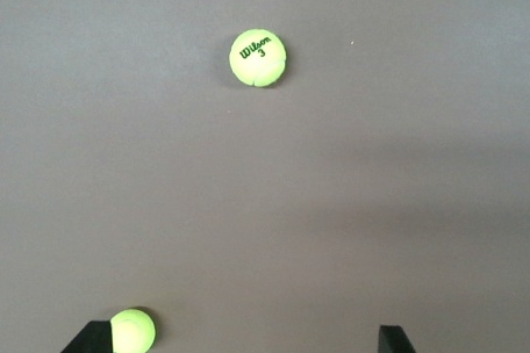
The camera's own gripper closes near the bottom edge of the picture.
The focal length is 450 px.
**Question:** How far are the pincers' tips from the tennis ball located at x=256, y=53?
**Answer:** 41.7 centimetres

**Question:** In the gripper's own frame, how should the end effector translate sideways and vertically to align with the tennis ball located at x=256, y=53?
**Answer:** left: 1.2 centimetres; up: 17.7 centimetres

